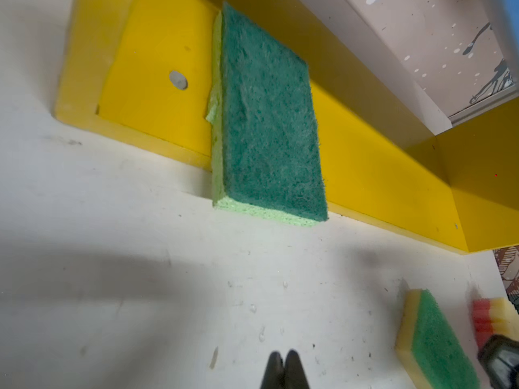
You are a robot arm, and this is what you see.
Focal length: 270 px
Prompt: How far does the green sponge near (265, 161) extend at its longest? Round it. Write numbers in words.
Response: eleven centimetres

